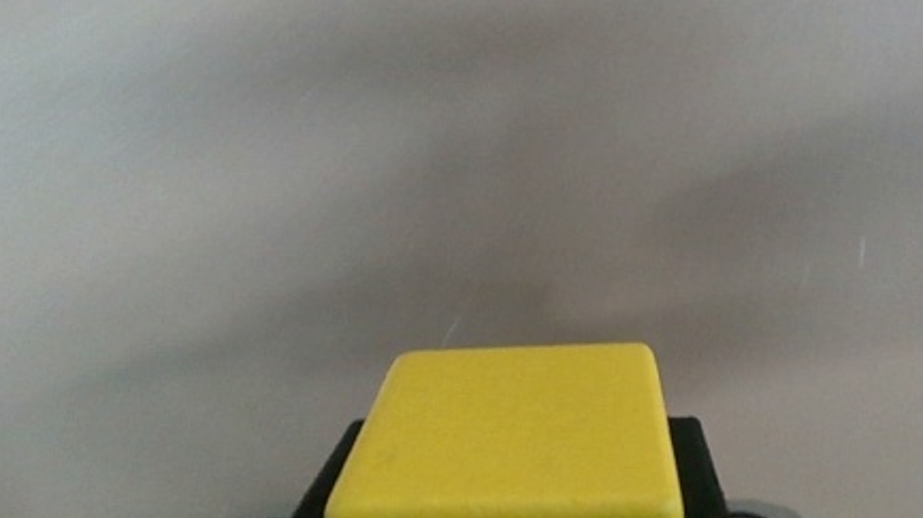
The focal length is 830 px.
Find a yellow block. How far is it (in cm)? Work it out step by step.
Location: (504, 506)
Opposite edges: (329, 505), (681, 505)
Size in pixels = 681 - 329 = 352 px
True size ≈ 5.1 cm
Distance = focal length × true size / size in pixels = 830 × 5.1 / 352 = 12.0 cm
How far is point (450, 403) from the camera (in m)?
0.147
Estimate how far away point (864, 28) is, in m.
0.208
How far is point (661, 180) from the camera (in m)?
0.220
